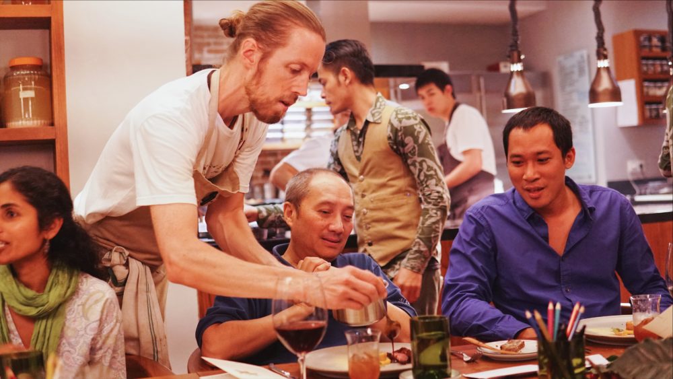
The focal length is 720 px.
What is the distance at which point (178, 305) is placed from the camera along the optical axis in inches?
109

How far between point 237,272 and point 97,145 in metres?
1.48

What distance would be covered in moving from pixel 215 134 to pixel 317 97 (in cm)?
517

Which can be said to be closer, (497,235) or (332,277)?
(332,277)

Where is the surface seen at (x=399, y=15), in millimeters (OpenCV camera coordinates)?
(712, -1965, 8141)

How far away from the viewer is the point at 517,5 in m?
8.12

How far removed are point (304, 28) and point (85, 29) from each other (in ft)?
4.13

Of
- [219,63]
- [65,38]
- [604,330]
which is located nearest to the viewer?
[604,330]

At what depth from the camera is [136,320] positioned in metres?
2.10

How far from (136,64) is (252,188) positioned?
4.58 meters

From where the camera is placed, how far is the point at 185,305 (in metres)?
2.78

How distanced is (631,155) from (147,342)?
6862 millimetres

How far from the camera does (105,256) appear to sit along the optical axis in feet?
6.84

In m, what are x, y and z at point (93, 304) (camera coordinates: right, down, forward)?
(-0.64, 0.31, 1.91)

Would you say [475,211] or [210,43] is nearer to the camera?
[475,211]

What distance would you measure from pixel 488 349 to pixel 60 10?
1946 mm

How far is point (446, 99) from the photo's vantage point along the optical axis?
5.09 metres

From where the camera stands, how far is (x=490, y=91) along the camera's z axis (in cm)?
805

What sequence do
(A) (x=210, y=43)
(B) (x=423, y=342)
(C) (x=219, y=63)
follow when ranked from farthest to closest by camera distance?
(A) (x=210, y=43)
(C) (x=219, y=63)
(B) (x=423, y=342)

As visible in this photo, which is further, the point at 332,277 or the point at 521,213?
the point at 521,213

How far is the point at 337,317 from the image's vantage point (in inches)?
62.7

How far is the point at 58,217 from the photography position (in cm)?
197

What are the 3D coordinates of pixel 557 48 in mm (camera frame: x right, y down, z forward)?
(2514, -1607, 8180)
